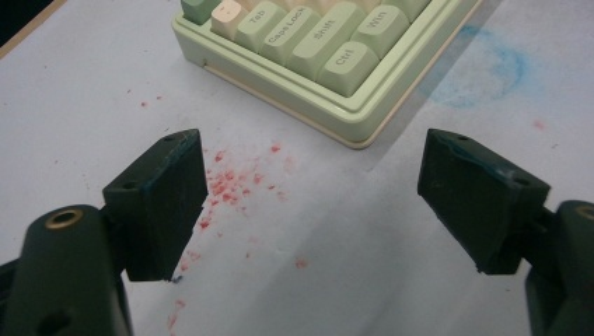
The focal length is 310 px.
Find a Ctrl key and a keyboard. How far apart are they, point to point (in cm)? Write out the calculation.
Ctrl key: pixel (345, 72), depth ≈ 12.3 cm
Keyboard: pixel (332, 58), depth ≈ 12.9 cm
Offset in the image plane ≈ 0.9 cm
Depth offset = 12.9 - 12.3 = 0.6 cm
Total distance = √(offset in the image plane² + depth offset²) = √(0.9² + 0.6²) = 1.1 cm
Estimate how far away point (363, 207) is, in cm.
12.6
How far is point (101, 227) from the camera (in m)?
0.067
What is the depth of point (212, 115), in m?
0.178
